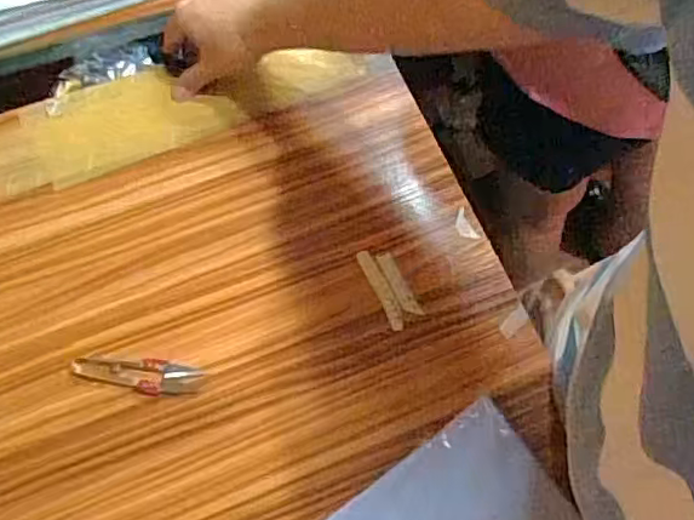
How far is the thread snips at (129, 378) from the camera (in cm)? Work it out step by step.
Endpoints: (70, 367), (201, 383)
Physical span ≈ 10.6 cm
Span in pixels = √((201 − 70)² + (383 − 367)²) = 132 px
Focal length ≈ 700 px
Depth = focal length × physical span / span in pixels = 700 × 10.6 / 132 = 56.2 cm
